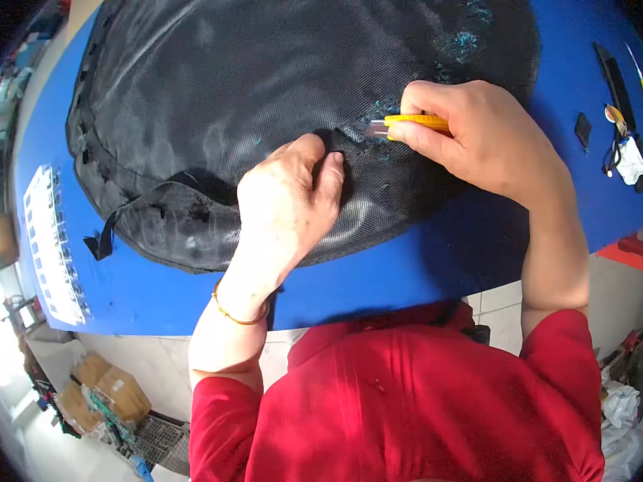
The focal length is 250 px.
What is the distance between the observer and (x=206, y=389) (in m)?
0.24

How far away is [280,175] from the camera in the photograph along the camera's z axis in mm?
178

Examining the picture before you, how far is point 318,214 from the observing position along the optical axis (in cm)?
19.2

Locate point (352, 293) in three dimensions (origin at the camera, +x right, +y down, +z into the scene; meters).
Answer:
(0.036, 0.060, 0.278)

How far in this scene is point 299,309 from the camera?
0.29 metres

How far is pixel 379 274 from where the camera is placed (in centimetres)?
26.5

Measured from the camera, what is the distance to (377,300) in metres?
0.28

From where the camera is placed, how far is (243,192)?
21.0 centimetres

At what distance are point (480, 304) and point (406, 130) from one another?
1102 millimetres

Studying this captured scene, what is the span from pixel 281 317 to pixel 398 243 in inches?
6.75

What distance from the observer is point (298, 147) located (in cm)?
19.0

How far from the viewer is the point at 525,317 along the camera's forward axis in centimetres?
23.4

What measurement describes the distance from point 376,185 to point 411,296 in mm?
135

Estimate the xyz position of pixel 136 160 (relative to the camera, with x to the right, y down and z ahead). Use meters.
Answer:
(-0.279, -0.125, 0.277)

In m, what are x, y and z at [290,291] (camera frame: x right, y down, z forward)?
(-0.038, 0.060, 0.288)
